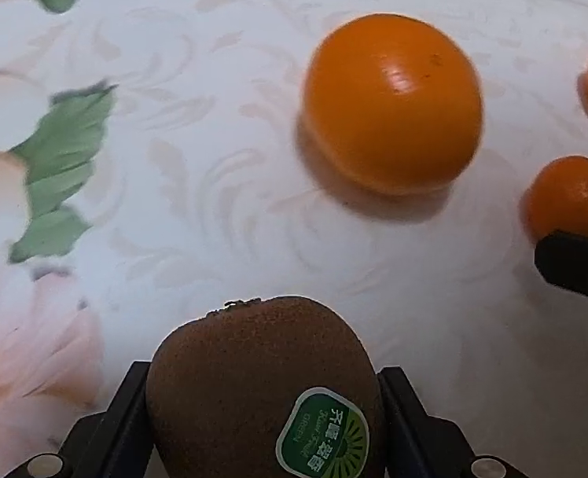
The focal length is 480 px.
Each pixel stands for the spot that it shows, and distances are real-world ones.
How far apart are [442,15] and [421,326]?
0.158m

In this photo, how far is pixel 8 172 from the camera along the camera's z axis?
0.454 ft

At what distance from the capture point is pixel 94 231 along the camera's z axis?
137 millimetres

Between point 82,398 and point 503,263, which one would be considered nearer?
point 82,398

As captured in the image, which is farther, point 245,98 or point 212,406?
point 245,98

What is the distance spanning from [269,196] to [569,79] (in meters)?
0.183

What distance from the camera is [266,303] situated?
0.105 meters

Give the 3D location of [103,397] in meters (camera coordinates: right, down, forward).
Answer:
(-0.051, 0.043, 0.119)

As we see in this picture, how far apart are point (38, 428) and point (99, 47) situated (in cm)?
13.7

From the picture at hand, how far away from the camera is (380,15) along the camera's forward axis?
13.6cm

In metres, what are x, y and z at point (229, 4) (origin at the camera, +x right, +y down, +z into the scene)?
(-0.026, -0.100, 0.188)

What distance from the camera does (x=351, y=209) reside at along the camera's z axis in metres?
0.157

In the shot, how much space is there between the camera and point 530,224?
0.556 ft

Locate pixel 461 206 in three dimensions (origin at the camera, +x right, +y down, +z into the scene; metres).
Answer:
(0.060, -0.012, 0.167)

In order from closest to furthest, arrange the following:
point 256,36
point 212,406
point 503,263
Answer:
point 212,406 → point 503,263 → point 256,36

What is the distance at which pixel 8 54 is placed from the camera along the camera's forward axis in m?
0.157

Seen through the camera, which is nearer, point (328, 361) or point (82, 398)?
point (328, 361)

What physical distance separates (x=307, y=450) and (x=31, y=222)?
4.22 inches

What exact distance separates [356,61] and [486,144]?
0.272 ft

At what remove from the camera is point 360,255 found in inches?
5.95

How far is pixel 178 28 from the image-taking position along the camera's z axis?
0.580 feet

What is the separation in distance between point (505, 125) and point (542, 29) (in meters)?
0.099

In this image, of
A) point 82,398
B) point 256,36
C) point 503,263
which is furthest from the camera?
point 256,36
